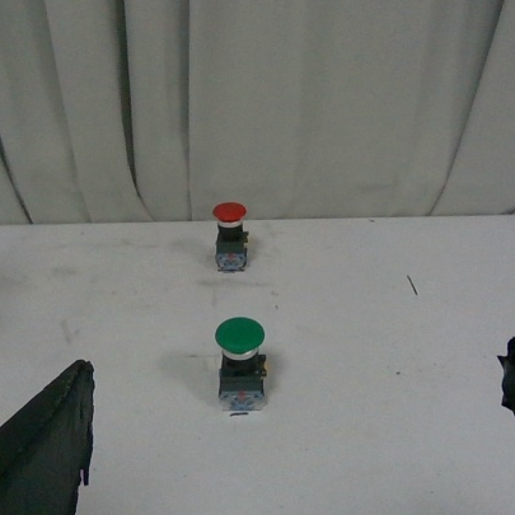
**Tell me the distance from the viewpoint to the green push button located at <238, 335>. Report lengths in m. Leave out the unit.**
0.391

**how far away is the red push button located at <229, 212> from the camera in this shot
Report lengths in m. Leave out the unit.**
0.575

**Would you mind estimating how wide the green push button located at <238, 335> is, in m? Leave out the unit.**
0.037

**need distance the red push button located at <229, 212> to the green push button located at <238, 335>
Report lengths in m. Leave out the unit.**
0.213

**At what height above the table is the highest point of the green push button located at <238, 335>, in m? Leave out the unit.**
0.078

